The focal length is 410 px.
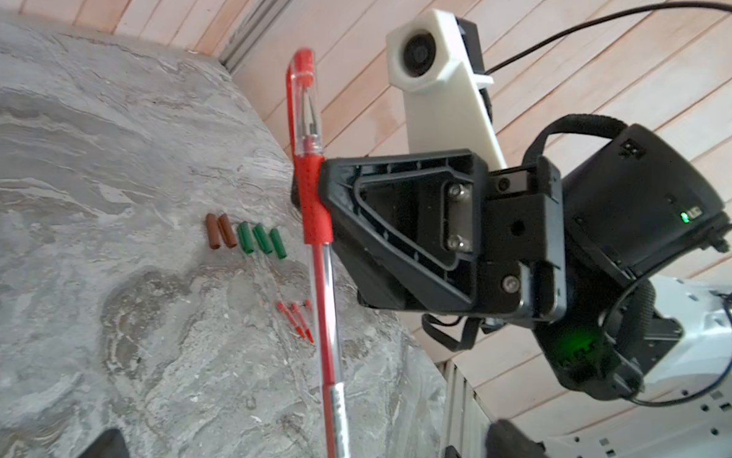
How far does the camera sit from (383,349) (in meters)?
0.648

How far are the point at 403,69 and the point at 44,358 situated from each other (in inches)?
11.34

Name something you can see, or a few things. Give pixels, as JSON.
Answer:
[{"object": "red pen", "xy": [329, 341]}]

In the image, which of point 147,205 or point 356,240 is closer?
point 356,240

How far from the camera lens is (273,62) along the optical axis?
77.2 centimetres

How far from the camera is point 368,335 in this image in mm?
630

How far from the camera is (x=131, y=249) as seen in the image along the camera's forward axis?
356mm

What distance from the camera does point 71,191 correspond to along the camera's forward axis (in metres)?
0.332

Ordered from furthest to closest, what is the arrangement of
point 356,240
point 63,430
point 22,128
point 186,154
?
point 186,154
point 22,128
point 63,430
point 356,240

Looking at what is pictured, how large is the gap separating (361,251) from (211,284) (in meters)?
0.299

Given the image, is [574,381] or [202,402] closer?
[574,381]

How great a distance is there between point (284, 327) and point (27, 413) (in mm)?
271

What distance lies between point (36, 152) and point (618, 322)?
1.477 feet

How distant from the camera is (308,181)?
146 millimetres

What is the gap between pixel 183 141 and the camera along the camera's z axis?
1.659ft

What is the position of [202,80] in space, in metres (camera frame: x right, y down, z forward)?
(-0.271, -0.228, 0.633)

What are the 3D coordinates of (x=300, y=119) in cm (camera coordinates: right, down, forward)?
(-2.4, -3.7, 14.6)

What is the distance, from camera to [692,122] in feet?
2.200
